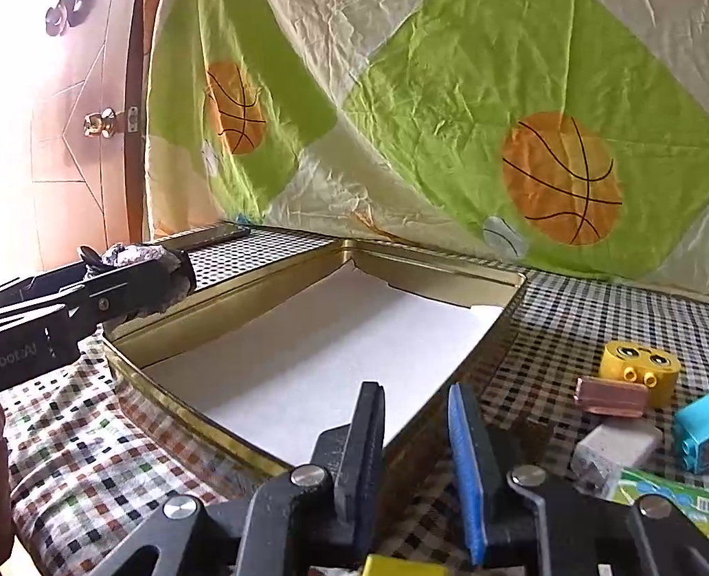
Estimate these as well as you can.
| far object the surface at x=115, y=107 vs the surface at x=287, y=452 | The surface at x=115, y=107 |
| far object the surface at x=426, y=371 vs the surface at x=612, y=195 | The surface at x=612, y=195 |
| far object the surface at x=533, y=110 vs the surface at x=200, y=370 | The surface at x=533, y=110 |
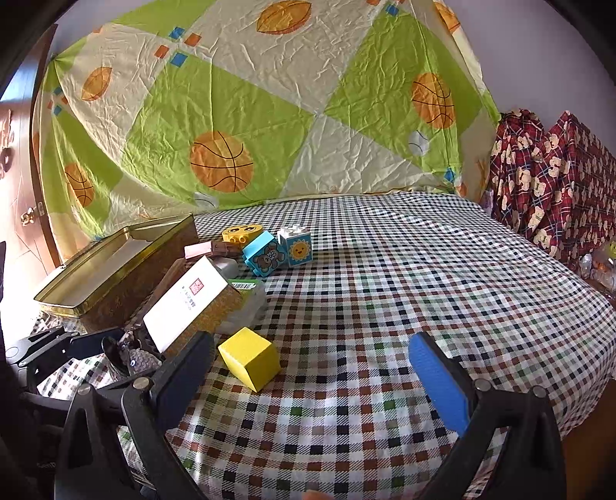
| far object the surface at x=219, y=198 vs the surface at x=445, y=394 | The surface at x=219, y=198 |
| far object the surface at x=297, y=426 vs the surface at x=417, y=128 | The surface at x=417, y=128 |
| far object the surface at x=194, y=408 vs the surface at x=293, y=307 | The surface at x=293, y=307 |
